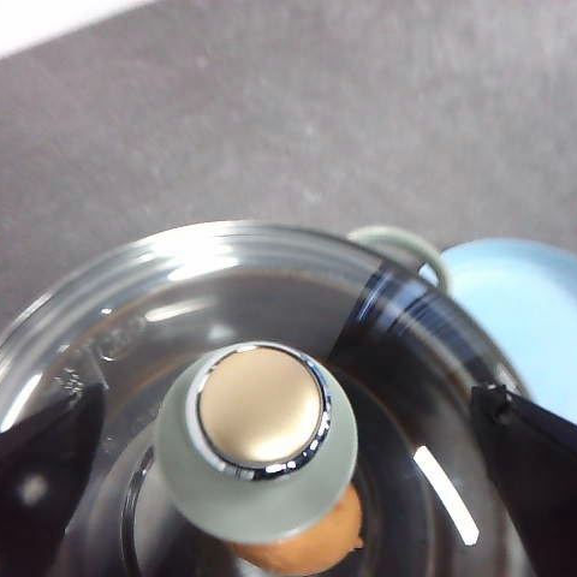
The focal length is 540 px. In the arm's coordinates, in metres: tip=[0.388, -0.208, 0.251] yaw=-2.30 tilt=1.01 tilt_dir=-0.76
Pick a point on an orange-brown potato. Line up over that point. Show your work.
Orange-brown potato: pixel (311, 552)
Going straight down, the gripper lands at: (284, 464)
Gap right in the image ≈ 0.015 m
Gap up in the image ≈ -0.004 m
Image right, in the arm's axes = (cos(yaw), sin(yaw)) = (cos(-2.30), sin(-2.30)) = (-0.666, -0.746)
Image up, in the arm's axes = (-sin(yaw), cos(yaw)) = (0.746, -0.666)
Move = gap right × image right + gap up × image up = 0.015 × (-0.666, -0.746) + (-0.004) × (0.746, -0.666) = (-0.013, -0.009) m
Goal = tip + move = (0.388, -0.208) + (-0.013, -0.009) = (0.375, -0.217) m
Distance to move = √((-0.013)² + (-0.009)²) = 0.016 m
Lined up before moving (within 0.02 m)? 0.016 < 0.02, so yes
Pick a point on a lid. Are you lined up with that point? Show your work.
Lid: pixel (186, 293)
Going straight down, the gripper lands at: (284, 464)
Gap right in the image ≈ -0.049 m
Gap up in the image ≈ 0.110 m
Image right, in the arm's axes = (cos(yaw), sin(yaw)) = (cos(-2.30), sin(-2.30)) = (-0.666, -0.746)
Image up, in the arm's axes = (-sin(yaw), cos(yaw)) = (0.746, -0.666)
Move = gap right × image right + gap up × image up = -0.049 × (-0.666, -0.746) + 0.110 × (0.746, -0.666) = (0.115, -0.037) m
Goal = tip + move = (0.388, -0.208) + (0.115, -0.037) = (0.503, -0.245) m
Distance to move = √(0.115² + (-0.037)²) = 0.121 m
Lined up (within 0.02 m)? 0.121 ≥ 0.02, so no
